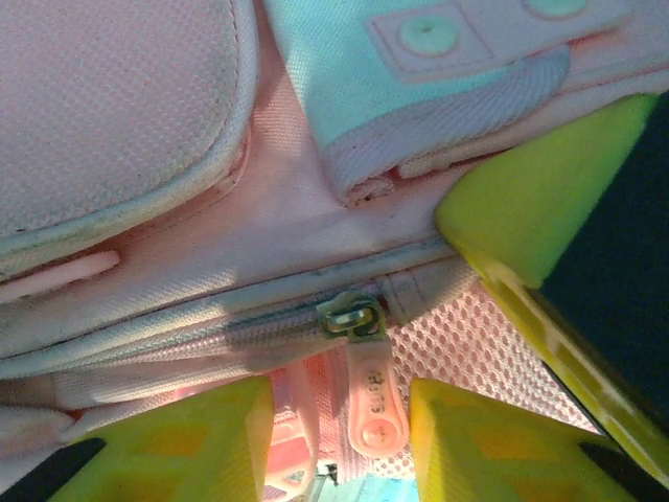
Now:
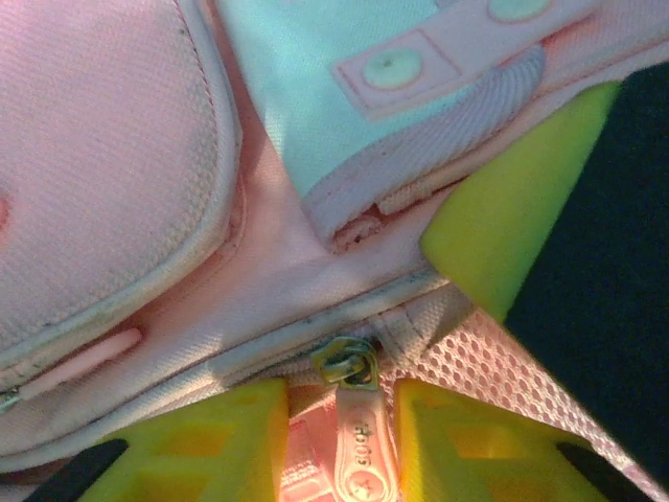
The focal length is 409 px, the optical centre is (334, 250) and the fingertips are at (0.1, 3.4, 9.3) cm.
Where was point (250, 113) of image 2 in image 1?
[267, 49]
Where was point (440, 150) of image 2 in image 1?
[469, 125]
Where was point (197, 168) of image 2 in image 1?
[213, 93]
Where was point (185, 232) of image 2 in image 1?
[194, 157]
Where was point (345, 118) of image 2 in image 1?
[377, 75]
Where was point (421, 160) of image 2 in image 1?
[450, 132]
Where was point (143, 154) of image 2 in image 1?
[152, 65]
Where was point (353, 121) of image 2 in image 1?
[385, 80]
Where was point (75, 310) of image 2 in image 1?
[57, 219]
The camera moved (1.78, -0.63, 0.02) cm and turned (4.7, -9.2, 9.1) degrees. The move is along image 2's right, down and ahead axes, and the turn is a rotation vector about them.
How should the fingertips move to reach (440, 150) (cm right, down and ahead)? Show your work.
Same point in image 1: (469, 125)
Lens distortion: small
Corrected for the turn = (469, 125) rotated by (-4.7, 9.2, -9.1) degrees = (522, 128)
Shift in x = 522 - 440 = 82 px
Pixels from centre = 522 - 334 = 188 px
Depth = (focal length · move right - pixels from centre · move ahead) / shift = (409 · 1.78 - 188 · 0.02) / 82 = (728.02 - 3.76) / 82 = 724.26 / 82 = 8.8 cm
Right of the camera = (x - centre x) · depth / focal length = (440 - 334) · 8.8 / 409 = 2.3 cm
Down from the camera = (y - centre y) · depth / focal length = (150 - 250) · 8.8 / 409 = -2.2 cm
Offset = (right, down, depth) - fingertips = (2.3, -2.2, 8.8) - (0.1, 3.4, 9.3) = (2.2, -5.6, -0.5) cm
Would closing now pinch that exact spot? no
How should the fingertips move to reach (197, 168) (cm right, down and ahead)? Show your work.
Same point in image 1: (213, 93)
Lens distortion: small
Corrected for the turn = (213, 93) rotated by (-4.7, 9.2, -9.1) degrees = (265, 150)
Shift in x = 265 - 197 = 68 px
Pixels from centre = 265 - 334 = -69 px
Depth = (focal length · move right - pixels from centre · move ahead) / shift = (409 · 1.78 - (-69) · 0.02) / 68 = (728.02 - (-1.38)) / 68 = 729.4 / 68 = 10.7 cm
Right of the camera = (x - centre x) · depth / focal length = (197 - 334) · 10.7 / 409 = -3.6 cm
Down from the camera = (y - centre y) · depth / focal length = (168 - 250) · 10.7 / 409 = -2.1 cm
Offset = (right, down, depth) - fingertips = (-3.6, -2.1, 10.7) - (0.1, 3.4, 9.3) = (-3.7, -5.5, 1.4) cm
Would closing now pinch that exact spot? no
